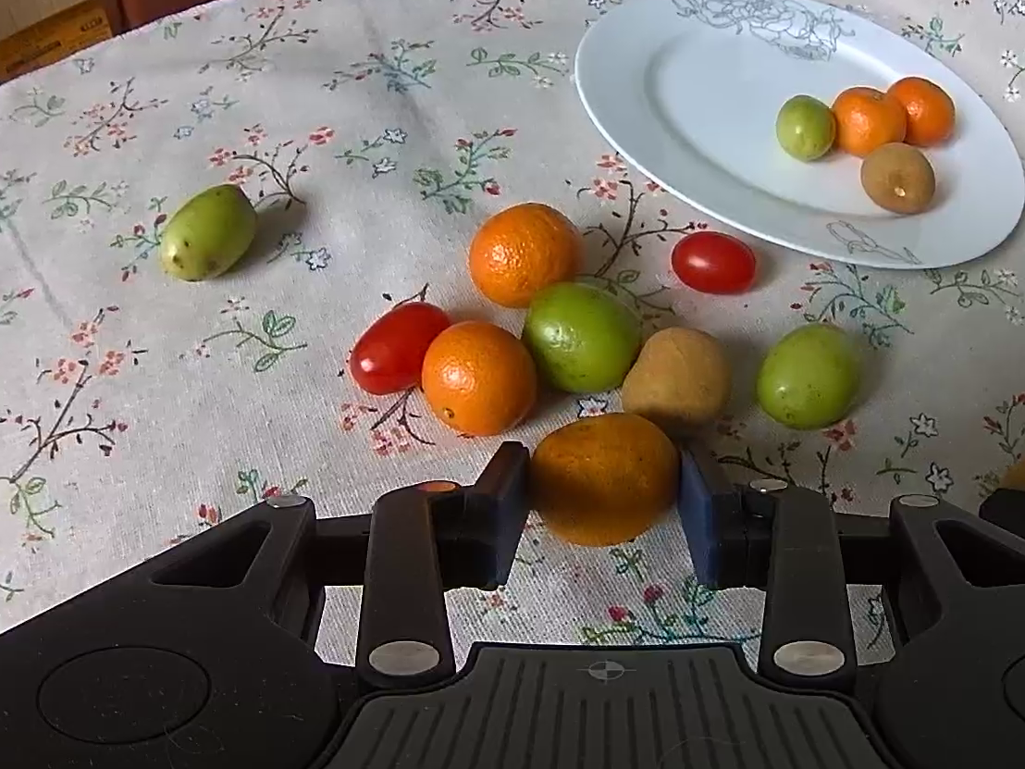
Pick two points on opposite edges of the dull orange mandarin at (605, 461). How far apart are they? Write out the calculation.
Real span ≈ 2.9 cm
Opposite edges: (605, 414), (605, 546)
Span in pixels = 546 - 414 = 132 px
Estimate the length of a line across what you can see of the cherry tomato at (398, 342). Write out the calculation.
Real span ≈ 2.9 cm
Opposite edges: (371, 395), (420, 301)
Span in pixels = sqrt((420 - 371)^2 + (395 - 301)^2) = 106 px
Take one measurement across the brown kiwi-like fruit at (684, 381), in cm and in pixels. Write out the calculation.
Real span ≈ 2.6 cm
Opposite edges: (637, 358), (727, 403)
Span in pixels = sqrt((727 - 637)^2 + (403 - 358)^2) = 101 px
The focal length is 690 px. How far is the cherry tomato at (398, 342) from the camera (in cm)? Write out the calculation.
Distance = focal length * real span / span in pixels = 690 * 2.9 / 106 = 18.9 cm
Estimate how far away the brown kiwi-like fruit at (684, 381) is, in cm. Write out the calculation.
Distance = focal length * real span / span in pixels = 690 * 2.6 / 101 = 17.8 cm
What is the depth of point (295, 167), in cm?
23.8
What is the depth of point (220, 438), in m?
0.168
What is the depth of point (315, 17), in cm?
30.5
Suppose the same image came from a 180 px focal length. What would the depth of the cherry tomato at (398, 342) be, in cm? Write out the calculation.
Distance = focal length * real span / span in pixels = 180 * 2.9 / 106 = 4.9 cm
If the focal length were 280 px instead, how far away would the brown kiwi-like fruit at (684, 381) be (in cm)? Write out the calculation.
Distance = focal length * real span / span in pixels = 280 * 2.6 / 101 = 7.2 cm
